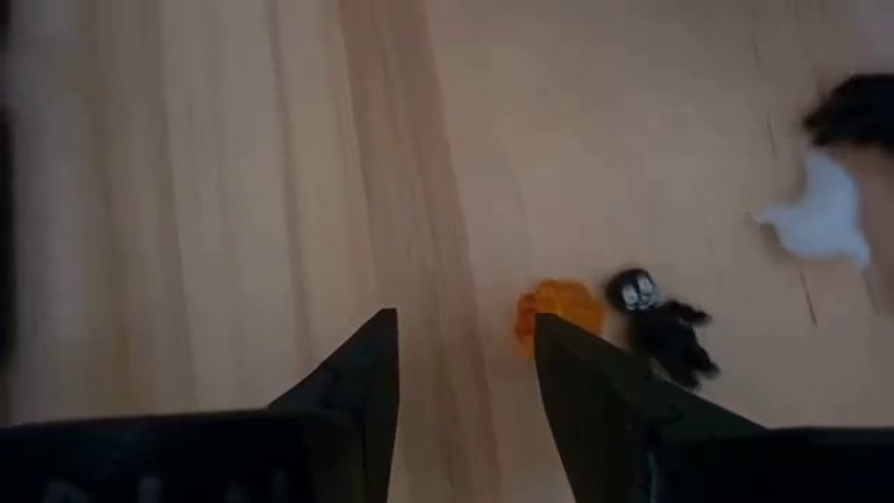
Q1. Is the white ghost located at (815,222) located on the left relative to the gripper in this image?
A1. No

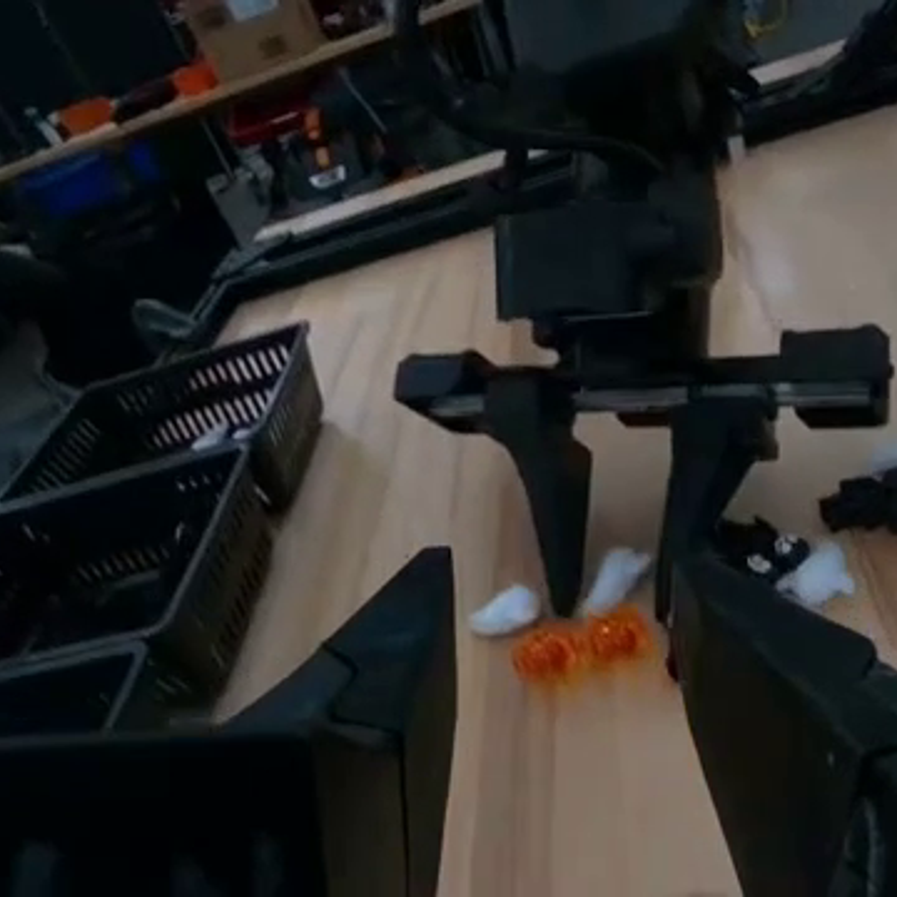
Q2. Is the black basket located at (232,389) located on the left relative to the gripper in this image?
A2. Yes

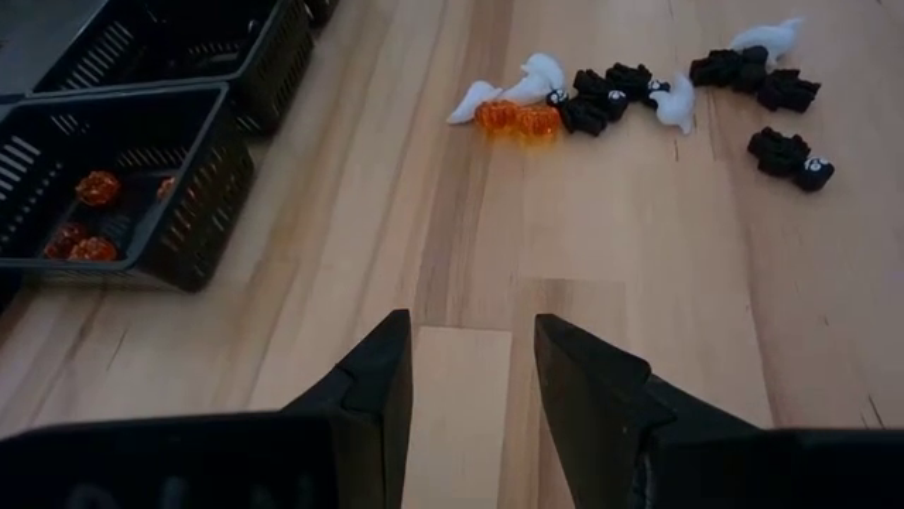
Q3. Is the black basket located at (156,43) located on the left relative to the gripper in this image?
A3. Yes

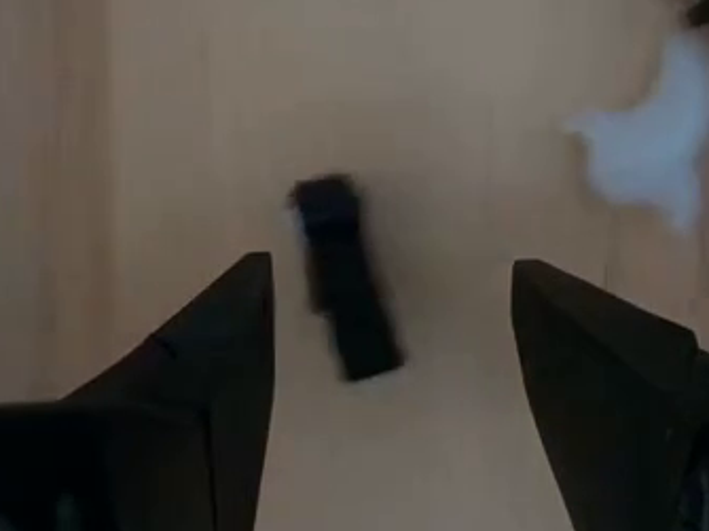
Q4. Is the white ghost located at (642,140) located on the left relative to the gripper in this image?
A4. No

